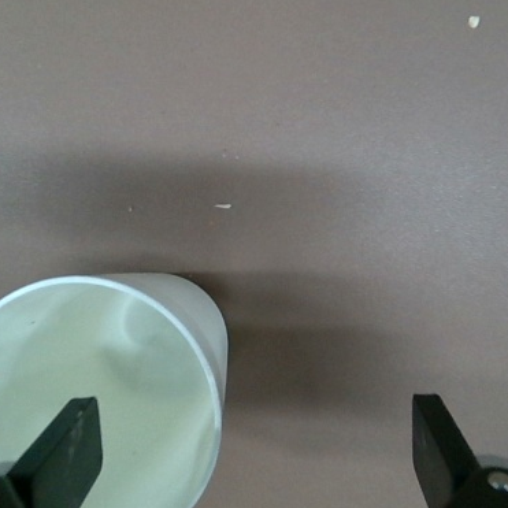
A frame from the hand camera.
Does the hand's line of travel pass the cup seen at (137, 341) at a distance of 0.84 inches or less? no
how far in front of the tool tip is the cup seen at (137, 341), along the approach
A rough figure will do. About 6 centimetres along the axis.
